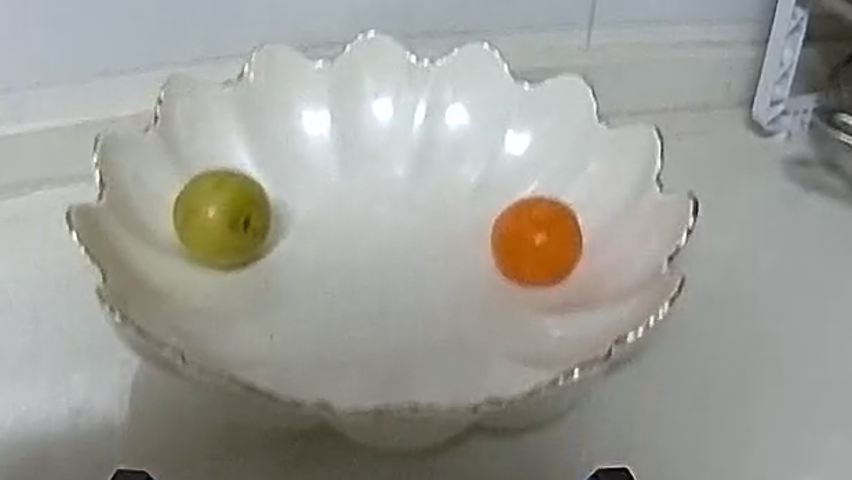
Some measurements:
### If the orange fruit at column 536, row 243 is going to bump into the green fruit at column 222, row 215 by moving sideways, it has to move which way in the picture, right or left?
left

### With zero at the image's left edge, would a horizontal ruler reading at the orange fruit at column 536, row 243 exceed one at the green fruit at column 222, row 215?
yes

